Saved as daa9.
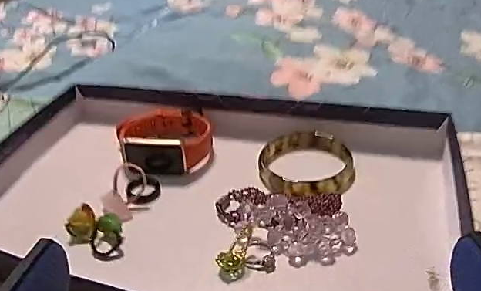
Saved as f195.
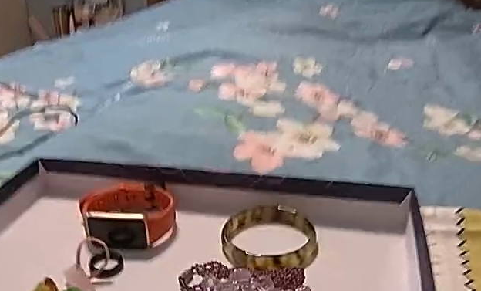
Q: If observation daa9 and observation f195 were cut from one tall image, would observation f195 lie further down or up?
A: up
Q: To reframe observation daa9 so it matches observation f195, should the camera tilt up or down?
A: up
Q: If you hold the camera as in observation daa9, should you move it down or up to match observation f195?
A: up
